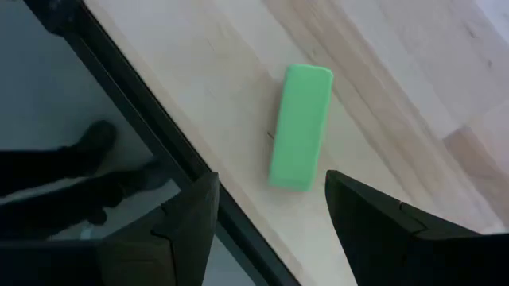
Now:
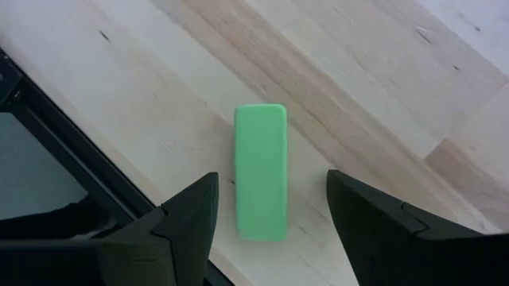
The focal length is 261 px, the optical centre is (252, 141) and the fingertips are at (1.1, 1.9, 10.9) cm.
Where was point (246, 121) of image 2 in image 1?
[296, 81]
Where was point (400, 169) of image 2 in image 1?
[419, 145]
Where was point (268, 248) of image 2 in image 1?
[291, 197]
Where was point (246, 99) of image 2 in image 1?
[295, 60]
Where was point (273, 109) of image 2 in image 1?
[323, 73]
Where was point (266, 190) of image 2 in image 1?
[302, 145]
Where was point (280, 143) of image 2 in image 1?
[322, 104]
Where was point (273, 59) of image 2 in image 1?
[327, 28]
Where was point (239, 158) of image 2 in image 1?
[282, 114]
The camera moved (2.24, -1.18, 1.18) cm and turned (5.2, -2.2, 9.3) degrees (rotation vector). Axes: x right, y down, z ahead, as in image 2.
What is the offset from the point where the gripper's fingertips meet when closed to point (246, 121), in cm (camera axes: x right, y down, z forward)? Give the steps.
In image 1: (296, 81)
Lens distortion: small
Corrected for the turn = (296, 81) rotated by (-5.2, 2.2, -9.3) degrees = (297, 98)
Shift in x = 297 − 246 = 51 px
Pixels from centre = 297 − 252 = 45 px
Depth = (focal length × move right − pixels from centre × move ahead) ÷ shift = (261 × 2.24 − 45 × 1.18) ÷ 51 = (584.64 − 53.1) ÷ 51 = 531.54 ÷ 51 = 10.4 cm
Right of the camera = (x − centre x) × depth ÷ focal length = (246 − 252) × 10.4 ÷ 261 = -0.2 cm
Down from the camera = (y − centre y) × depth ÷ focal length = (121 − 141) × 10.4 ÷ 261 = -0.8 cm
From the fingertips = (right, down, depth) − fingertips = (-0.2, -0.8, 10.4) − (1.1, 1.9, 10.9) = (-1.3, -2.7, -0.5) cm
Would the fingertips close on that exact spot? no
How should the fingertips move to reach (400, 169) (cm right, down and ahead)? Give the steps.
In image 1: (419, 145)
Lens distortion: small
Corrected for the turn = (419, 145) rotated by (-5.2, 2.2, -9.3) degrees = (434, 140)
Shift in x = 434 − 400 = 34 px
Pixels from centre = 434 − 252 = 182 px
Depth = (focal length × move right − pixels from centre × move ahead) ÷ shift = (261 × 2.24 − 182 × 1.18) ÷ 34 = (584.64 − 214.76) ÷ 34 = 369.88 ÷ 34 = 10.9 cm
Right of the camera = (x − centre x) × depth ÷ focal length = (400 − 252) × 10.9 ÷ 261 = 6.2 cm
Down from the camera = (y − centre y) × depth ÷ focal length = (169 − 141) × 10.9 ÷ 261 = 1.2 cm
From the fingertips = (right, down, depth) − fingertips = (6.2, 1.2, 10.9) − (1.1, 1.9, 10.9) = (5.1, -0.7, 0.0) cm
Would the fingertips close on that exact spot? no
